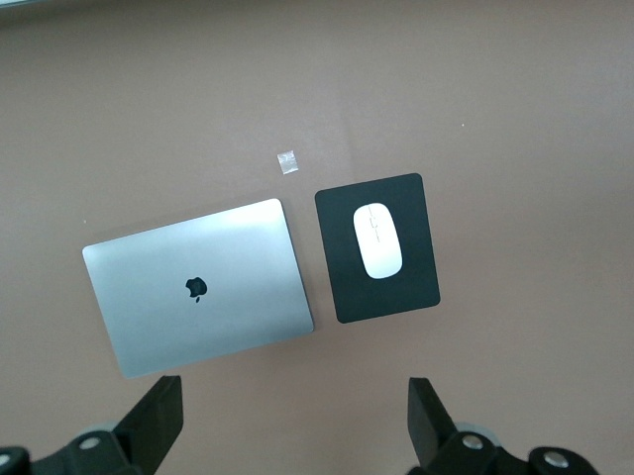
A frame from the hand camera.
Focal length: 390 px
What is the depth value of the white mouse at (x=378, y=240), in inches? Seen from the camera, the white mouse at (x=378, y=240) lies at a depth of 22.7 in.
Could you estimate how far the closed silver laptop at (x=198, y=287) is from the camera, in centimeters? The range from the camera to the closed silver laptop at (x=198, y=287) is 56.9 cm.
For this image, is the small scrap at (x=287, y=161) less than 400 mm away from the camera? Nope
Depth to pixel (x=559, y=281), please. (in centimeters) The depth of pixel (x=559, y=281) is 59.6 cm.
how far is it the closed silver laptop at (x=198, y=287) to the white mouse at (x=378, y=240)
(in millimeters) The closed silver laptop at (x=198, y=287) and the white mouse at (x=378, y=240) sit about 277 mm from each other.
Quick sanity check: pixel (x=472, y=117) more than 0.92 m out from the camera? Nope
